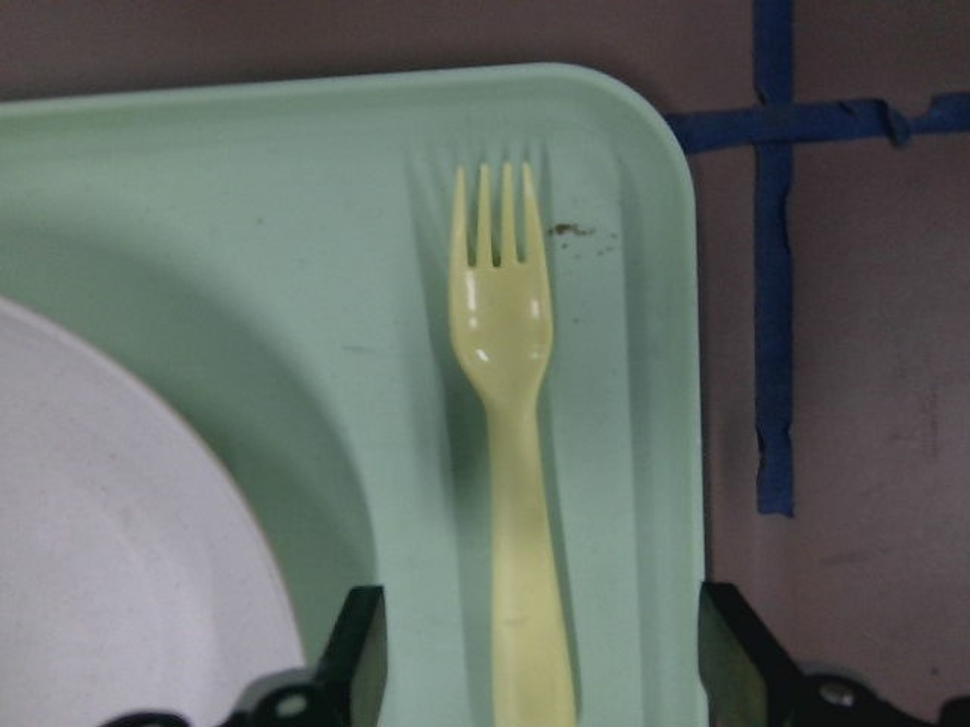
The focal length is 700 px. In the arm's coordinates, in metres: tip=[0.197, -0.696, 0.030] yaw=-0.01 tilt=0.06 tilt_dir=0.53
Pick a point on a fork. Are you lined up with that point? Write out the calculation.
Fork: pixel (500, 306)
Where the gripper would land: (527, 573)
Offset right in the image ≈ -0.006 m
Offset up in the image ≈ 0.071 m
Image right, in the arm's axes = (cos(yaw), sin(yaw)) = (cos(-0.01), sin(-0.01)) = (1.000, -0.010)
Image up, in the arm's axes = (-sin(yaw), cos(yaw)) = (0.010, 1.000)
Move = offset right × image right + offset up × image up = -0.006 × (1.000, -0.010) + 0.071 × (0.010, 1.000) = (-0.005, 0.071) m
Goal = tip + move = (0.197, -0.696) + (-0.005, 0.071) = (0.192, -0.625) m
Length of the move = √((-0.005)² + 0.071²) = 0.071 m
Lined up (within 0.02 m)? 0.071 ≥ 0.02, so no
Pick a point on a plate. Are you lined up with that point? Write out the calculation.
Plate: pixel (143, 597)
Where the gripper would land: (527, 573)
Offset right in the image ≈ -0.101 m
Offset up in the image ≈ -0.002 m
Image right, in the arm's axes = (cos(yaw), sin(yaw)) = (cos(-0.01), sin(-0.01)) = (1.000, -0.010)
Image up, in the arm's axes = (-sin(yaw), cos(yaw)) = (0.010, 1.000)
Move = offset right × image right + offset up × image up = -0.101 × (1.000, -0.010) + (-0.002) × (0.010, 1.000) = (-0.101, -0.001) m
Goal = tip + move = (0.197, -0.696) + (-0.101, -0.001) = (0.096, -0.697) m
Length of the move = √((-0.101)² + (-0.001)²) = 0.101 m
Lined up (within 0.02 m)? 0.101 ≥ 0.02, so no
